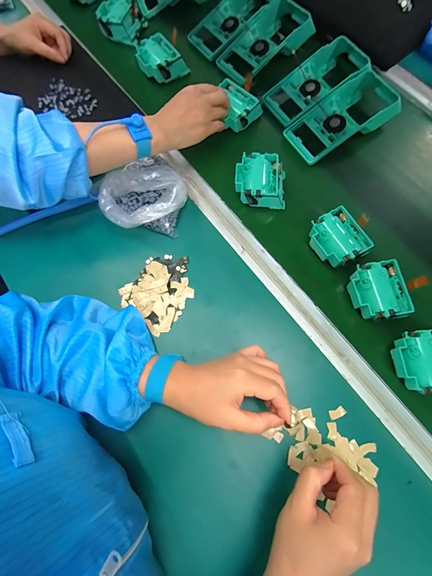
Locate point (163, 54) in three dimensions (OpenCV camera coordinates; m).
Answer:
(-0.098, -0.435, 0.543)

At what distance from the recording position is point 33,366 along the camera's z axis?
0.313m

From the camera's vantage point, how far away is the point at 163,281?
415mm

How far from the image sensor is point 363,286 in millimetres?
385

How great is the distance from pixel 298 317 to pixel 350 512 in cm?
21.3

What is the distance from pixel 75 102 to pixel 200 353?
501 mm

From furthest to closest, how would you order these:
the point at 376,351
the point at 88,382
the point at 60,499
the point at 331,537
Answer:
1. the point at 376,351
2. the point at 88,382
3. the point at 331,537
4. the point at 60,499

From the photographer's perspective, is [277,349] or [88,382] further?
[277,349]

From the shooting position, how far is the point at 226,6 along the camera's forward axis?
1.925 ft

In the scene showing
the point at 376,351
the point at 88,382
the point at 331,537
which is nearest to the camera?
the point at 331,537

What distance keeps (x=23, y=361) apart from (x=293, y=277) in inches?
14.00

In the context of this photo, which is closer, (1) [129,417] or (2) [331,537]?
(2) [331,537]

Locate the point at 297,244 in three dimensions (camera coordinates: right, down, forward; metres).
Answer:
(0.125, -0.066, 0.443)

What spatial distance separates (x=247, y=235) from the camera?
449mm

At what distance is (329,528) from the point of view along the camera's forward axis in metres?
0.253

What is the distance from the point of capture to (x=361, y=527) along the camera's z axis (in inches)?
10.04

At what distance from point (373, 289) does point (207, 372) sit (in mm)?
240

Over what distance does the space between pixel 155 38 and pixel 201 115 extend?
26.3cm

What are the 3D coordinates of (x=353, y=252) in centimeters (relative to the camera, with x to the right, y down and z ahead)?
(18.7, -4.8, 39.6)

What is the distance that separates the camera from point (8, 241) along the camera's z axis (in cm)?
46.1

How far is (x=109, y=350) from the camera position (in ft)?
1.037

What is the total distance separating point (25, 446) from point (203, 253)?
1.003ft

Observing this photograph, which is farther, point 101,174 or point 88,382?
point 101,174
